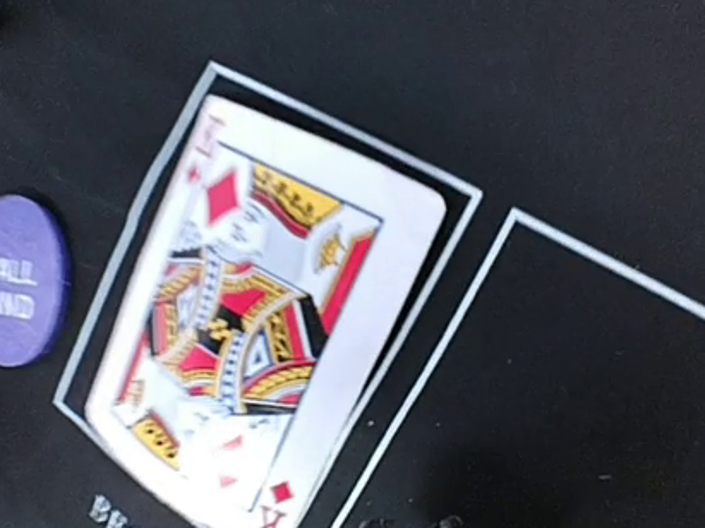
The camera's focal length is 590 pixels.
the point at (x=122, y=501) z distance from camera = 130 millimeters
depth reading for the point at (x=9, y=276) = 142 millimeters
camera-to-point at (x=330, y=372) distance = 114 millimeters
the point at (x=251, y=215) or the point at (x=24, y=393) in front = The point at (x=251, y=215)
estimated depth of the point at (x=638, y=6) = 101 millimeters
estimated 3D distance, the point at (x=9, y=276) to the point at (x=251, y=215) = 79 millimeters
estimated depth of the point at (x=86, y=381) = 135 millimeters
